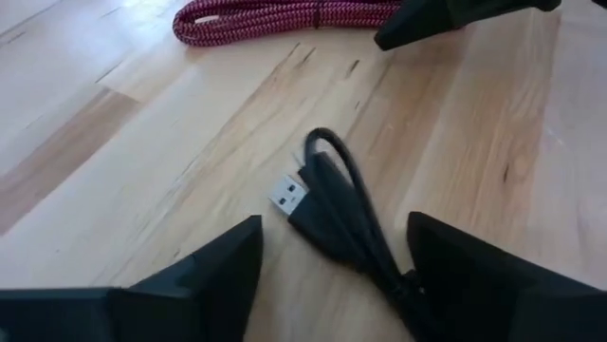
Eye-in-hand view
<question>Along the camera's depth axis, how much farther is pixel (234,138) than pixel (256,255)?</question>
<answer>38mm</answer>
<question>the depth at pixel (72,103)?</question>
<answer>148mm</answer>
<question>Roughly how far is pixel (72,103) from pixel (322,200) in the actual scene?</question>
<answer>134mm</answer>
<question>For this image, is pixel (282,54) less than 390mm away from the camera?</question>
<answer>Yes</answer>
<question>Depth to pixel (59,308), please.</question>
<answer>36mm</answer>
